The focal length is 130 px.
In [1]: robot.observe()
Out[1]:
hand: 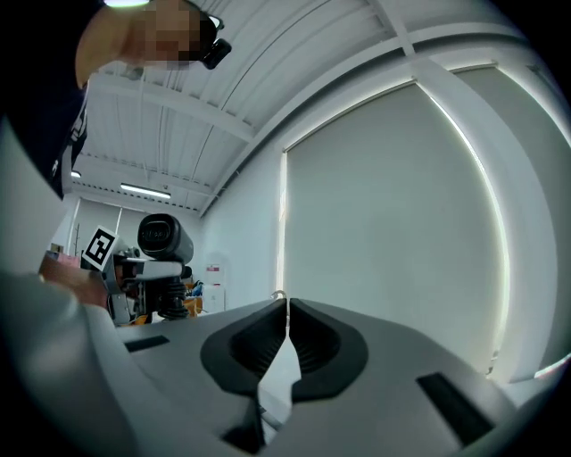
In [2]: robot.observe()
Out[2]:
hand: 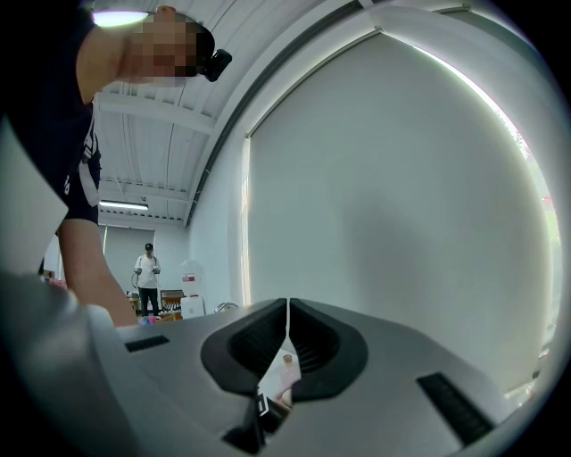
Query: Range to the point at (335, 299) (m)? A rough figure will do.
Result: 0.5 metres
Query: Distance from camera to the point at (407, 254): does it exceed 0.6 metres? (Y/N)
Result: N
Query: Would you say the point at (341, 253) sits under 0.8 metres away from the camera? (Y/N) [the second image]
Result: Y
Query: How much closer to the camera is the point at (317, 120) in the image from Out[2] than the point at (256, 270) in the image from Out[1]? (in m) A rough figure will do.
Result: 0.7 metres
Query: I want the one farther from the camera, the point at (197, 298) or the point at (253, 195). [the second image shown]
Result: The point at (197, 298)
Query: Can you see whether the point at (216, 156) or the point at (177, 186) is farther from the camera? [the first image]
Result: The point at (177, 186)
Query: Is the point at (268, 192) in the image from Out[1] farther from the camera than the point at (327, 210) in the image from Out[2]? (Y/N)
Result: Y
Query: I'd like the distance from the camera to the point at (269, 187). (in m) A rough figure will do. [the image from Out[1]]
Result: 1.4 metres
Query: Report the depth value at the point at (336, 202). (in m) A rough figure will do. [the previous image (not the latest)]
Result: 1.0 metres
